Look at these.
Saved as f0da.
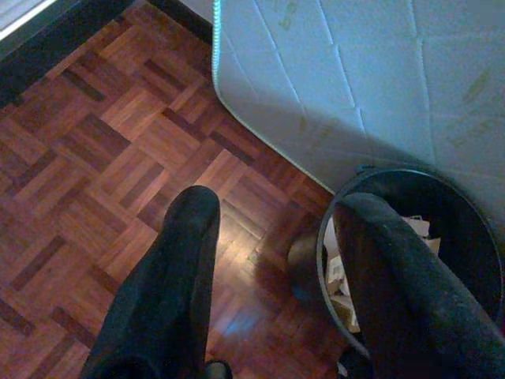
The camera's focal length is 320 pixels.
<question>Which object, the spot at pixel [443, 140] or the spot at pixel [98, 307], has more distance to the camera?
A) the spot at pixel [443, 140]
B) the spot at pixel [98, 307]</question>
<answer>B) the spot at pixel [98, 307]</answer>
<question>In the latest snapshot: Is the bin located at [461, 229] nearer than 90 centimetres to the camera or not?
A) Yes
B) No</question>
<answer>A) Yes</answer>
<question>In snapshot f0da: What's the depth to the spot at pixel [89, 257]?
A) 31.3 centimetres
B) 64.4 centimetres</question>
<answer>B) 64.4 centimetres</answer>
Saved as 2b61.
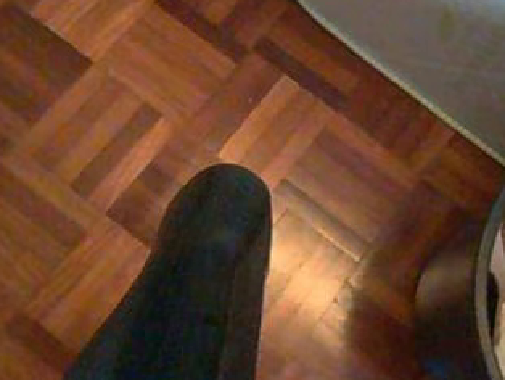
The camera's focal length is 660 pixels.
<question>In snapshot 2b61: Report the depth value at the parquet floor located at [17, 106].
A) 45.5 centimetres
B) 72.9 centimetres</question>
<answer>B) 72.9 centimetres</answer>
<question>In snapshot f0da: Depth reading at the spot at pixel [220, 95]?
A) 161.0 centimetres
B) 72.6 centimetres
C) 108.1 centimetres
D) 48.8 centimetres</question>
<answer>B) 72.6 centimetres</answer>
